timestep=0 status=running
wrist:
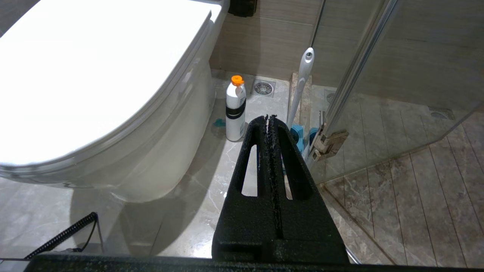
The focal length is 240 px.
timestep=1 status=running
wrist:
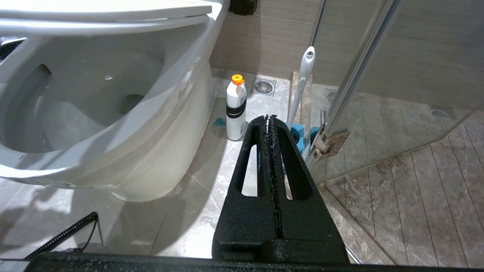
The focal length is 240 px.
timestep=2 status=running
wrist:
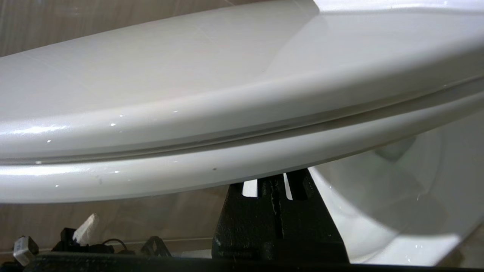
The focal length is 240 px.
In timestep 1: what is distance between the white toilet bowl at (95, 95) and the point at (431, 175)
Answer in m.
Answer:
Taking depth into account, the white toilet bowl at (95, 95) and the point at (431, 175) are 1.031 m apart.
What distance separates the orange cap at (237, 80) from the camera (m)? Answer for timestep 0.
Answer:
The z-distance from the camera to the orange cap at (237, 80) is 0.680 m.
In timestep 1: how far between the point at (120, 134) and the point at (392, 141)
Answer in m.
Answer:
The distance of the point at (120, 134) from the point at (392, 141) is about 0.674 m.
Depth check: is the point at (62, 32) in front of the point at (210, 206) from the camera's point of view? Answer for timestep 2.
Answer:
Yes
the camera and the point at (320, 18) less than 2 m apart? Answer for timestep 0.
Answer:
Yes
